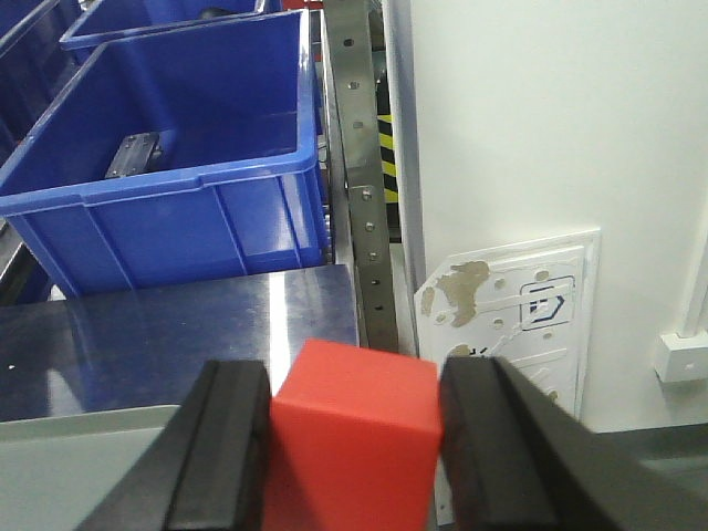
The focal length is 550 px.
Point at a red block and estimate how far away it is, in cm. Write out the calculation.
Pixel: (357, 426)
Edges: (273, 434), (438, 445)
Size in the image = sqrt((438 - 273)^2 + (445 - 434)^2) = 165 px
Real size ≈ 2.9 cm
Distance = focal length * real size / size in the image = 550 * 2.9 / 165 = 9.7 cm
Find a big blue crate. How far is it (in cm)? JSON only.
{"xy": [229, 207], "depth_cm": 57.6}
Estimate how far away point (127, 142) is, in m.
0.834
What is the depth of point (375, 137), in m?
0.689
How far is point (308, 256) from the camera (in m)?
0.627
